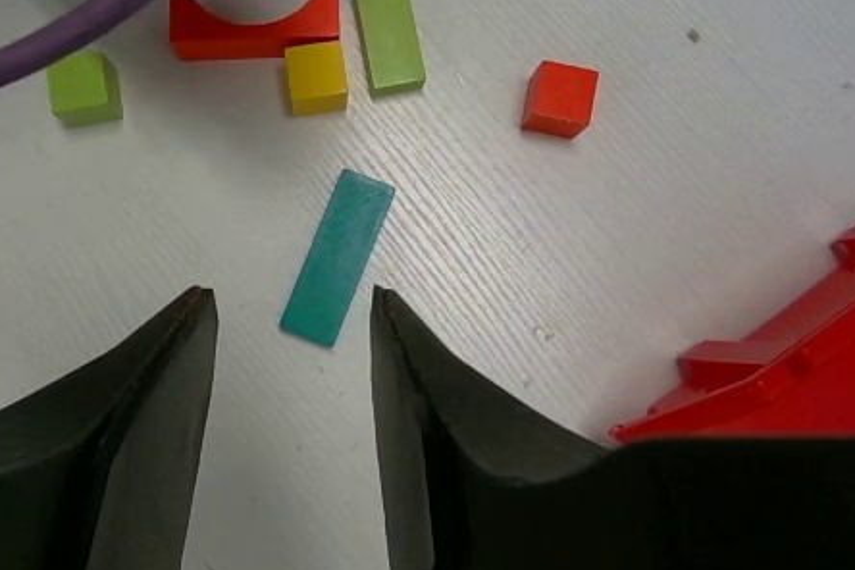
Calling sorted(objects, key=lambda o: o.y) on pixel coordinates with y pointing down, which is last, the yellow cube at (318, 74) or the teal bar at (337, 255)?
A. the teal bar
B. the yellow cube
A.
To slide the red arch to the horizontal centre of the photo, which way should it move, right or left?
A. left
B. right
B.
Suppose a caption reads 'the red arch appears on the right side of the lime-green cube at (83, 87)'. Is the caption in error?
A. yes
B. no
B.
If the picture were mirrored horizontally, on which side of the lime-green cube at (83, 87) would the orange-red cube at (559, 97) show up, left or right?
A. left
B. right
A.
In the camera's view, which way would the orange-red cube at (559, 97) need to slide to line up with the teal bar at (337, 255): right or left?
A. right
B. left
B.
